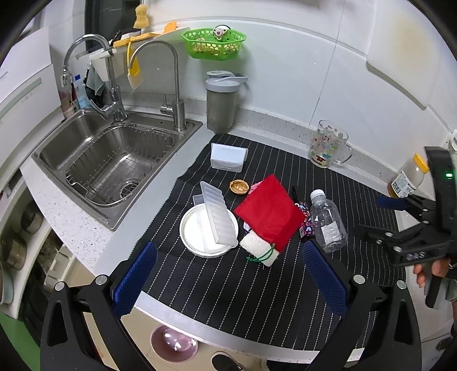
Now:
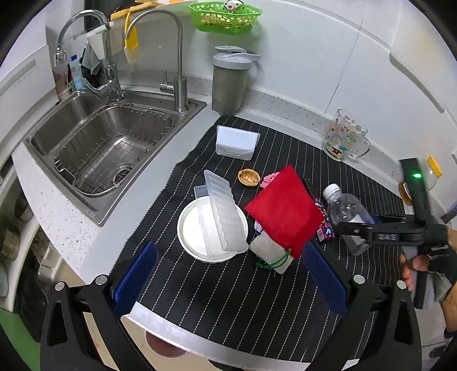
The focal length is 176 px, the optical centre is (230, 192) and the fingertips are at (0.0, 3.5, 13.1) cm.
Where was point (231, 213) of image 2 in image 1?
[223, 216]
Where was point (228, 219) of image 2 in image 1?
[221, 221]
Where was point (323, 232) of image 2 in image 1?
[303, 229]
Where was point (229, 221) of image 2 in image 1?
[222, 223]
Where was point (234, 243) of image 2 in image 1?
[227, 240]
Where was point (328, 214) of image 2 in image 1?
[311, 215]
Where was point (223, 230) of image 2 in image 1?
[217, 230]
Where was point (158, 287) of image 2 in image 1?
[163, 279]
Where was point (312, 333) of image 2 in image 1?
[301, 321]
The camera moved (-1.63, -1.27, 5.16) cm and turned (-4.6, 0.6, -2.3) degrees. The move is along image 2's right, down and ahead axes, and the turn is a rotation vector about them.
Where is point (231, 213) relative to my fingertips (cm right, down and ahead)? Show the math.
In image 1: (223, 216)
Lens distortion: too large to triangulate
Estimated depth ≈ 22.6 cm
Right of the camera = (x − centre x) × depth ÷ focal length = (231 − 230) × 22.6 ÷ 176 = 0.1 cm
Down from the camera = (y − centre y) × depth ÷ focal length = (213 − 192) × 22.6 ÷ 176 = 2.7 cm
Offset = (right, down, depth) − fingertips = (0.1, 2.7, 22.6) − (0.0, 3.5, 13.1) = (0.1, -0.8, 9.5) cm
If I closed now, would that point be between the fingertips? no
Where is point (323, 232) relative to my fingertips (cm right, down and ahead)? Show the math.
In image 1: (303, 229)
Lens distortion: too large to triangulate
Estimated depth ≈ 23.7 cm
Right of the camera ≈ 14.2 cm
Down from the camera ≈ 6.0 cm
Offset = (right, down, depth) − fingertips = (14.2, 6.0, 23.7) − (0.0, 3.5, 13.1) = (14.2, 2.5, 10.6) cm
If I closed now, would that point be between the fingertips? no
